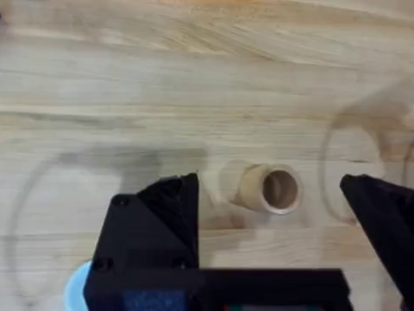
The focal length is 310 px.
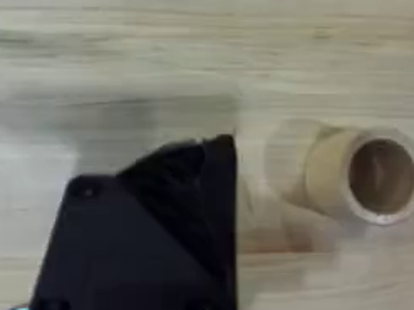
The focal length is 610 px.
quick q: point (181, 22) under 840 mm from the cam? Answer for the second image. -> yep
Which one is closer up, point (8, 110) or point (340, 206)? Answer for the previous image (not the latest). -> point (8, 110)
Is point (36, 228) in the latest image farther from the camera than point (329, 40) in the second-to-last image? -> nope
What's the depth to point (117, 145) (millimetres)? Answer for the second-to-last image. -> 381
